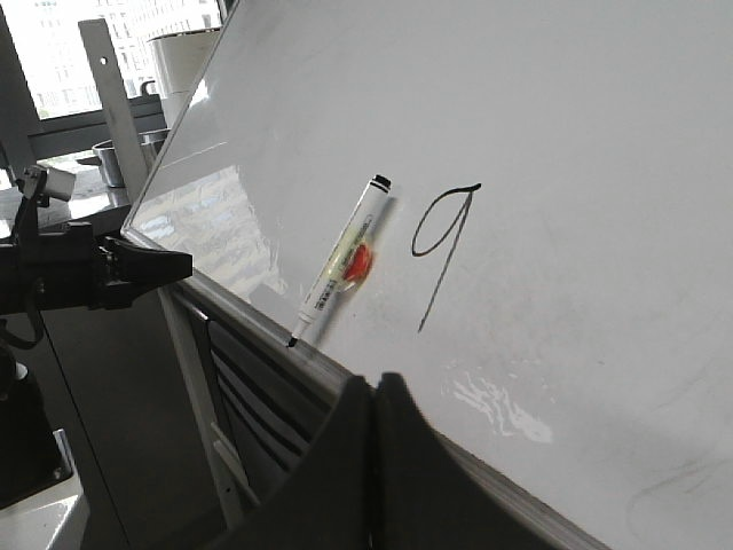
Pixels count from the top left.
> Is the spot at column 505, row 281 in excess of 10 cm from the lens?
yes
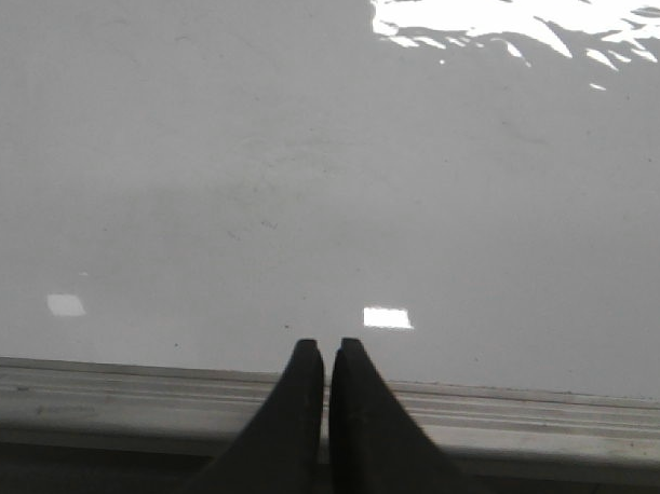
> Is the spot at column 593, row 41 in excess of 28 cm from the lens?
no
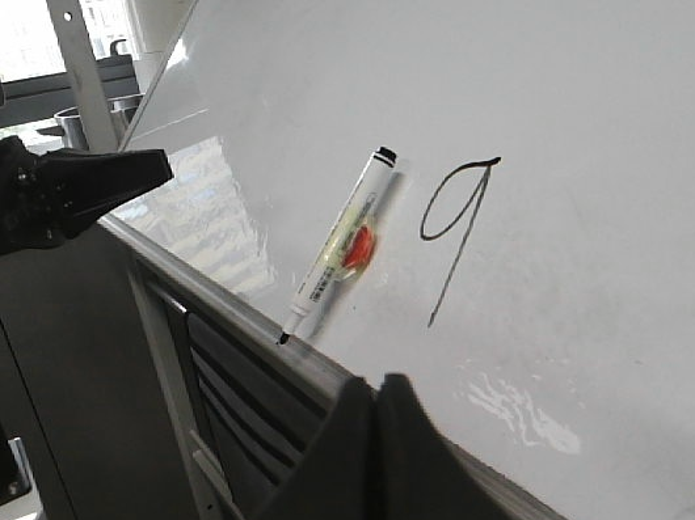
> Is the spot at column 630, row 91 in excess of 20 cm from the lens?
yes
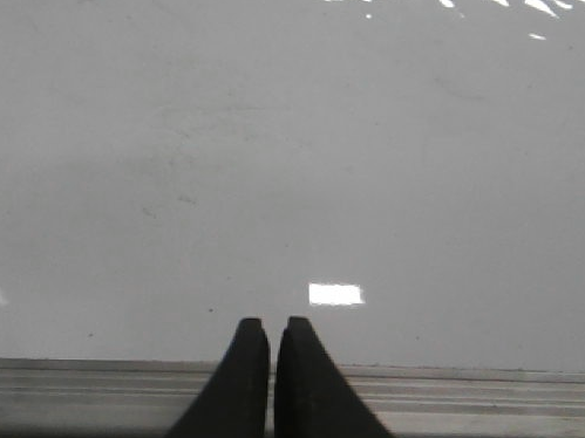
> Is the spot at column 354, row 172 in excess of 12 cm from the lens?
yes
